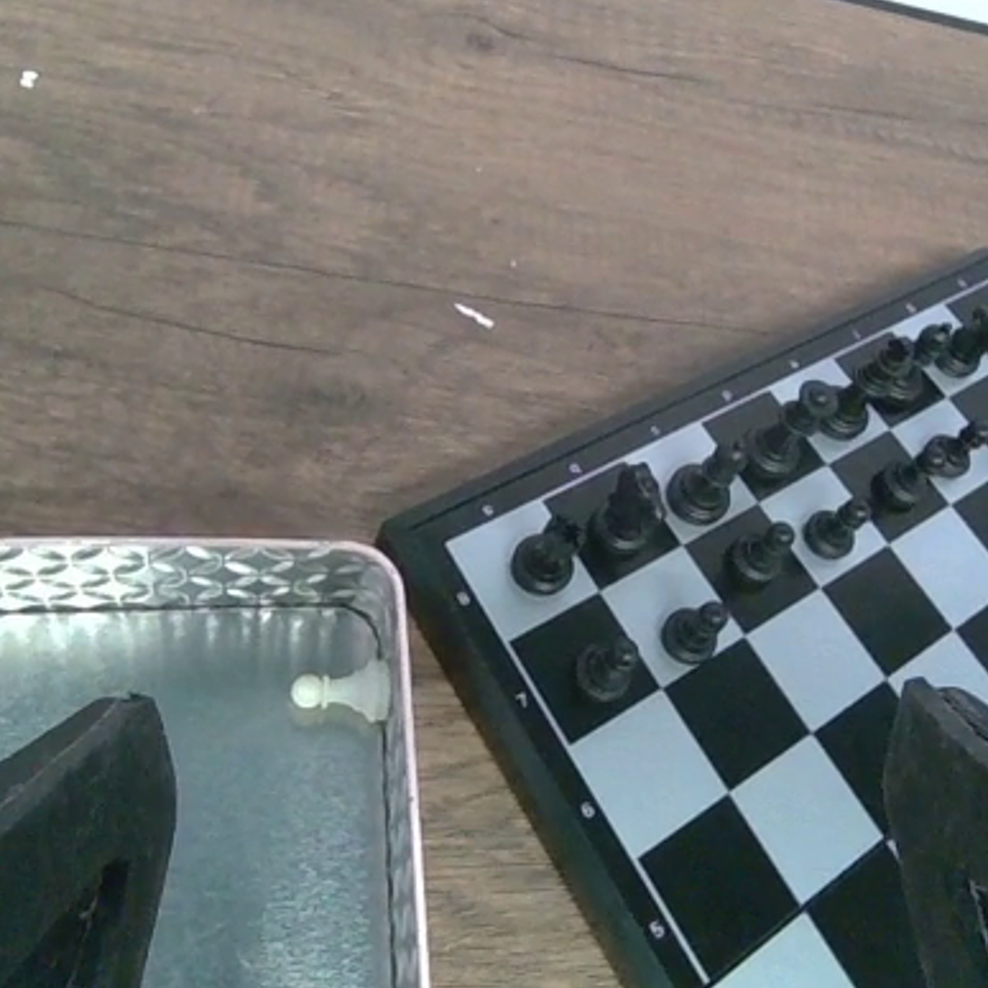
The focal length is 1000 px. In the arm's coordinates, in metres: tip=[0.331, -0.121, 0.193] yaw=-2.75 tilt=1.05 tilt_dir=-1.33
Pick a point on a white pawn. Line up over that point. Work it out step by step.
White pawn: at (366, 693)
Spot straight below the gripper: (351, 935)
Offset right in the picture ≈ -0.002 m
Offset up in the picture ≈ 0.055 m
Picture right, in the arm's axes = (cos(yaw), sin(yaw)) = (cos(-2.75), sin(-2.75)) = (-0.924, -0.382)
Picture up, in the arm's axes = (-sin(yaw), cos(yaw)) = (0.382, -0.924)
Move = offset right × picture right + offset up × picture up = -0.002 × (-0.924, -0.382) + 0.055 × (0.382, -0.924) = (0.023, -0.050) m
Target = tip + move = (0.331, -0.121) + (0.023, -0.050) = (0.354, -0.171) m
Length of the move = √(0.023² + (-0.050)²) = 0.055 m
Lined up before moving (within 0.02 m)? 0.055 ≥ 0.02, so no
